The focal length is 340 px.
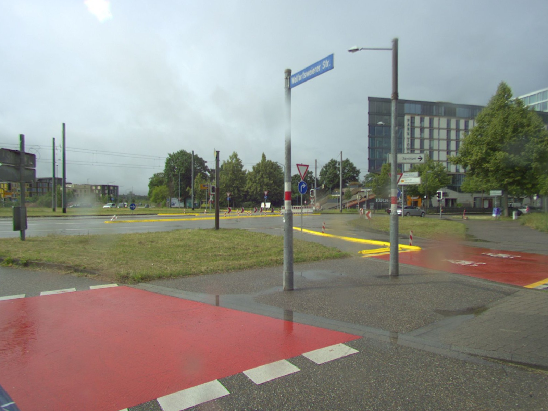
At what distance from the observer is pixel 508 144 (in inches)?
1456

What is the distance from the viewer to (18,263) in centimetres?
738

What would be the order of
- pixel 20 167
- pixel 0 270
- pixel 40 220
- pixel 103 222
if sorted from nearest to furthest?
1. pixel 0 270
2. pixel 20 167
3. pixel 103 222
4. pixel 40 220

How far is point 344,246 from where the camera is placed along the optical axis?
37.5ft

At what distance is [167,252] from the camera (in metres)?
8.76

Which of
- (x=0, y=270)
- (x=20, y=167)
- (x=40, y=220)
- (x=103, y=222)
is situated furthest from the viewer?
(x=40, y=220)

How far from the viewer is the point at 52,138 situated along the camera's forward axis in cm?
3917

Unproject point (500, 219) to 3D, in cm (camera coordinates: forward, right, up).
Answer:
(3611, 2279, -135)

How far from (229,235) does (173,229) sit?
422 centimetres

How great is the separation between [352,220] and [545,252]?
17.4 m

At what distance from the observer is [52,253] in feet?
26.3

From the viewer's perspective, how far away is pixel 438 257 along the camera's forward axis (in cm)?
931

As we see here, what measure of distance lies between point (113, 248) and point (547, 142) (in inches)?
1661

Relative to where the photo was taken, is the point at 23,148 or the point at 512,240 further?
the point at 512,240

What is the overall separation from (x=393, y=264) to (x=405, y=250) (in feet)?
9.43

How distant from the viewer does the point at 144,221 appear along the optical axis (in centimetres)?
2308

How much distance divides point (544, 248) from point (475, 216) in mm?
34574

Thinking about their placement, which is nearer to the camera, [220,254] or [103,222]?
[220,254]

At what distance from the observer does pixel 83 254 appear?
8092mm

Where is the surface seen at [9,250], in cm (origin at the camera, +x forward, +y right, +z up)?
(838, -682, -112)

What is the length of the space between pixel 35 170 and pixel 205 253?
7398mm

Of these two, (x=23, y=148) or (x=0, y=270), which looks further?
(x=23, y=148)

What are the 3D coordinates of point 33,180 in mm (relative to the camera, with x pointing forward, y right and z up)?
(11121, -8205, 832)
